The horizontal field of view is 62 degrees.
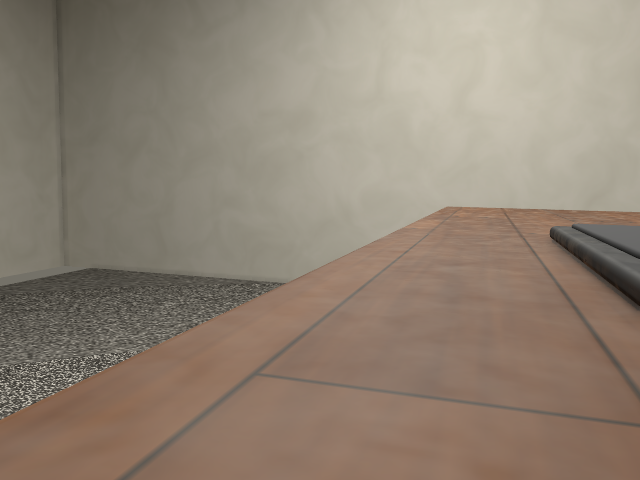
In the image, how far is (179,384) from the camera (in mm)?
194

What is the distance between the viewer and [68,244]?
16.406 feet

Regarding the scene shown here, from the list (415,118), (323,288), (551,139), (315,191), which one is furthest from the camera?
(315,191)

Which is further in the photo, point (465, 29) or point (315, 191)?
point (315, 191)

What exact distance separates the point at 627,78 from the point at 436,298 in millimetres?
3876

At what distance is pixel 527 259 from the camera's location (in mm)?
553

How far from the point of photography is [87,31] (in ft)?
15.48

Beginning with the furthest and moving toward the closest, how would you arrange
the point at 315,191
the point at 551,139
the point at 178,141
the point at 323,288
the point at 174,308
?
1. the point at 178,141
2. the point at 315,191
3. the point at 551,139
4. the point at 174,308
5. the point at 323,288

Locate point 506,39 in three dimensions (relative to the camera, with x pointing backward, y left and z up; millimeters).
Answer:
(-3704, -1304, 1402)

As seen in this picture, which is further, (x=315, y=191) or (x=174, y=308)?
(x=315, y=191)

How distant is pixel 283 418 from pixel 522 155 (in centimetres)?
391.1

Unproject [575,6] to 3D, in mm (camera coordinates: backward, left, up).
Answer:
(-3558, -1716, 1568)

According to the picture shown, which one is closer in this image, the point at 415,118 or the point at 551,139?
the point at 551,139

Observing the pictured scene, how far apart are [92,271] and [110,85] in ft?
5.46

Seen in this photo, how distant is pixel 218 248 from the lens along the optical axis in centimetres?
453.1

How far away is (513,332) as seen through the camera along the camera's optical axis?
0.27m

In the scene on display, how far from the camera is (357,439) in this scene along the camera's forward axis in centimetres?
15.4

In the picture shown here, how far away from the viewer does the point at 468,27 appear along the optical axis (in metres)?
3.77

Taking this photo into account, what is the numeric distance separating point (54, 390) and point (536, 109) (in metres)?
3.37

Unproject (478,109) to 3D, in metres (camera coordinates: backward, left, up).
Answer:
(-3.802, -1.137, 0.936)

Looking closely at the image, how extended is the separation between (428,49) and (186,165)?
2.19m

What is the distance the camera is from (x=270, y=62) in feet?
13.90

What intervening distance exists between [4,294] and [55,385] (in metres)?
2.03
